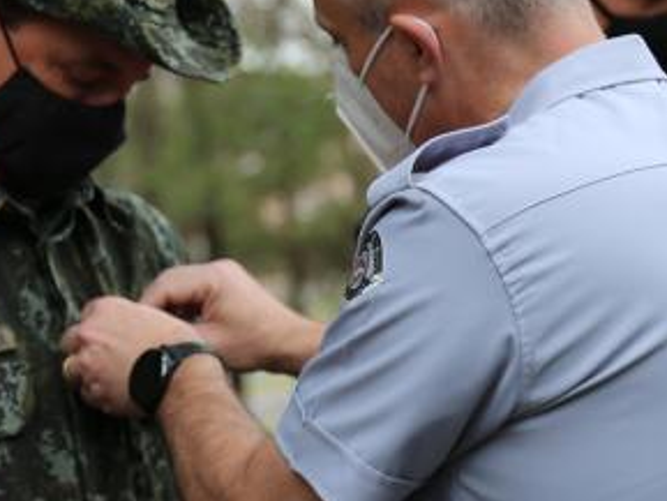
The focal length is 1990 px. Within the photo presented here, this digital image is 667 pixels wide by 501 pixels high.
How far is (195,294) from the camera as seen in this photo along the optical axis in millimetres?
2788

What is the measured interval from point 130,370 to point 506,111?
64 centimetres

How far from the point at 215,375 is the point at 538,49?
0.58 meters

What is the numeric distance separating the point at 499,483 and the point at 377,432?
13cm

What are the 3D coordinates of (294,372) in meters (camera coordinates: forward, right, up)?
(2.77, -0.05, -0.17)

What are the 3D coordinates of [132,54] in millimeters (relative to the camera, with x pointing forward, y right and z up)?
(2915, -296, 289)

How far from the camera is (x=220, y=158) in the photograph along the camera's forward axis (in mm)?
25691

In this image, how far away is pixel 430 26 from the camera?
2254 mm

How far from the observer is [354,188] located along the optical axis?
30.1 m

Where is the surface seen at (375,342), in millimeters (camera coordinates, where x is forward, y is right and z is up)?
(2063, 43, -96)

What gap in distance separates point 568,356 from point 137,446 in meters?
1.10

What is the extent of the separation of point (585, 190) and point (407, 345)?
0.79 feet

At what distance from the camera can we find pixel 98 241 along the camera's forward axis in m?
3.07

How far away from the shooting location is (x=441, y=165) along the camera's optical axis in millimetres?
2188

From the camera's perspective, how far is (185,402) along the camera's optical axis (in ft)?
8.00

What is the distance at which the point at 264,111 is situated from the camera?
25.2 m

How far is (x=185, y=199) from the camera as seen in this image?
83.5 ft

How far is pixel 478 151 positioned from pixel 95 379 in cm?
75
